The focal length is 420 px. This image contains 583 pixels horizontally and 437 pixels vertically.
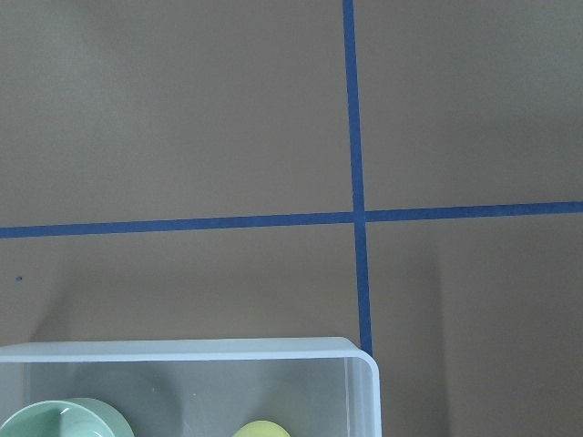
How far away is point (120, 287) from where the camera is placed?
0.391 m

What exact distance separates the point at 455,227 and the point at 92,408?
347 millimetres

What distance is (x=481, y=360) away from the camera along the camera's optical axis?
0.361 meters

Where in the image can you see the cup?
(260,428)

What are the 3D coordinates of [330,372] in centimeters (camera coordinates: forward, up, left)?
(36.7, -13.2, -3.3)

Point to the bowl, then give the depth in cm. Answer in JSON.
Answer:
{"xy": [65, 418], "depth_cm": 38.2}

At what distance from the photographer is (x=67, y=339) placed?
0.394 metres

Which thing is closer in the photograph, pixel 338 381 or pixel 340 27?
pixel 338 381

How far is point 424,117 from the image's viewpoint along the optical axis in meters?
0.383

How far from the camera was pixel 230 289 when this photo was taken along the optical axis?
383 millimetres

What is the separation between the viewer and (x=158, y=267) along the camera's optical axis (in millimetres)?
390

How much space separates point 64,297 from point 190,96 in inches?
8.76

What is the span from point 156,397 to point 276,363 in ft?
0.369

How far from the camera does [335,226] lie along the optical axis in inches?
14.99

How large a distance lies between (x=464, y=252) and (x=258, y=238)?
0.182 metres

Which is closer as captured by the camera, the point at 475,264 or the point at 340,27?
the point at 475,264

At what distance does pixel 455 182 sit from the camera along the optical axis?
37.6 cm

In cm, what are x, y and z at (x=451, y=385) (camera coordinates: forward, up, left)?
(36.1, -14.0, -13.6)
